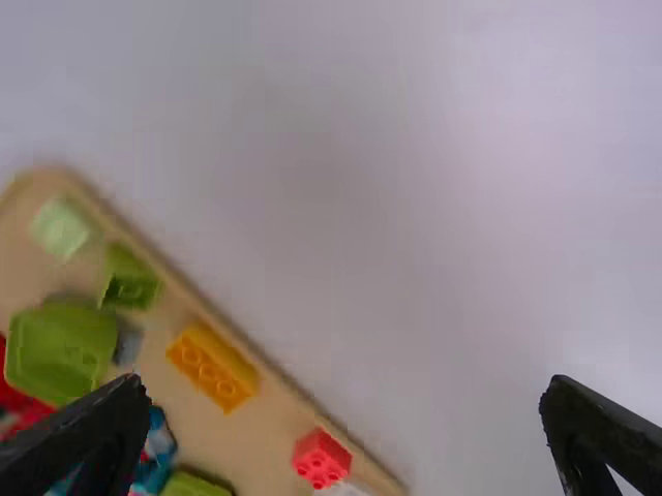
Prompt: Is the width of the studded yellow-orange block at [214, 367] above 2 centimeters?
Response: yes

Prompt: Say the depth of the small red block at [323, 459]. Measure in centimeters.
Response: Roughly 28.3 centimeters from the viewpoint.

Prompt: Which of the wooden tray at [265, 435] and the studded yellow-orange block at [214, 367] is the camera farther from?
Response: My answer is the wooden tray.

